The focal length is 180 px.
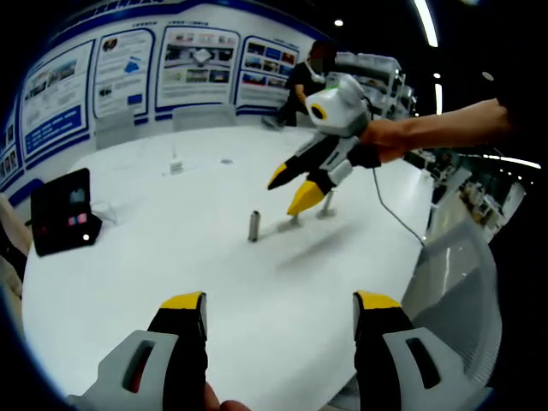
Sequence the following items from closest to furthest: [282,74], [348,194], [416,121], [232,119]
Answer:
[416,121] < [348,194] < [232,119] < [282,74]

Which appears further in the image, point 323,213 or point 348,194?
point 348,194

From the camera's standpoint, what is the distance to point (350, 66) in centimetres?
187.4

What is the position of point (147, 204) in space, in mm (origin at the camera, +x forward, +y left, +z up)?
(331, 287, 13)

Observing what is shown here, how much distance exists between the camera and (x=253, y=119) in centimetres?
237.3

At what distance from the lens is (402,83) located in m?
1.74

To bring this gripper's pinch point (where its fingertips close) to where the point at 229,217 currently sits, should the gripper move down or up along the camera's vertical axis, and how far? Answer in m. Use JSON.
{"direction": "up", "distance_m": 0.043}

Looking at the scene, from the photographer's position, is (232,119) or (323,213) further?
(232,119)

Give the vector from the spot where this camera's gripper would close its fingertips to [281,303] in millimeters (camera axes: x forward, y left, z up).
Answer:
(104, -2, -66)

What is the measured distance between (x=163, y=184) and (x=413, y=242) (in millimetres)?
662

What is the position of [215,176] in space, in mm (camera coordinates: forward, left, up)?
(472, 168, 90)

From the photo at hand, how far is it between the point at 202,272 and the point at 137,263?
0.11 m

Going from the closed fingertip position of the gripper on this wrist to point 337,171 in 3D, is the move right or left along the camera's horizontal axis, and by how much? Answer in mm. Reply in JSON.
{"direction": "right", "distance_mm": 71}

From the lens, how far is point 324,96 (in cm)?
19.2

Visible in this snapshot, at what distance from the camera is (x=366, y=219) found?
420 mm

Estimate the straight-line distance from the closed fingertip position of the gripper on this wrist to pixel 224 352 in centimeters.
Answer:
12.4

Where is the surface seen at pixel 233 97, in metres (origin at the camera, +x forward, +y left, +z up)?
(1.973, 0.561, 1.450)

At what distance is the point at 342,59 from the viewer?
73.49 inches

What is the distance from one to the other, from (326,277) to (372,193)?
1.403 ft

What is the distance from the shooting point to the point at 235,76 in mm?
1796

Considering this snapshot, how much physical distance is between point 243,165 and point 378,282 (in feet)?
1.60

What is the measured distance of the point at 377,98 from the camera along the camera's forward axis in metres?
1.93

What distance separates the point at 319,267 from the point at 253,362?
180 millimetres

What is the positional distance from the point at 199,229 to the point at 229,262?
9.3 cm

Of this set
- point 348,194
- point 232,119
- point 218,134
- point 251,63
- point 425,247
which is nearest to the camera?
point 425,247

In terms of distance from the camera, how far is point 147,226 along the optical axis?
0.28 metres

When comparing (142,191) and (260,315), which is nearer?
(260,315)
